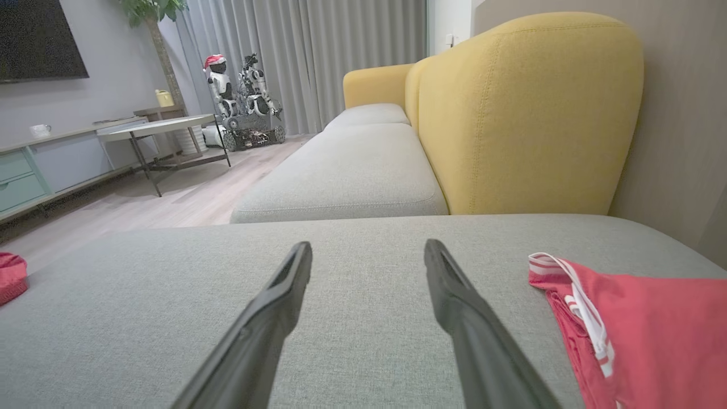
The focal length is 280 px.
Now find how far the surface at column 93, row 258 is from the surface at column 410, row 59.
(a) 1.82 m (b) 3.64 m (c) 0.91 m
b
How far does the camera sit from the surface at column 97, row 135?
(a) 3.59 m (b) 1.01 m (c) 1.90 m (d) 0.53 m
c
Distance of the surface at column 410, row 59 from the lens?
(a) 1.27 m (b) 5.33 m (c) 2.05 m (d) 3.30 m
d
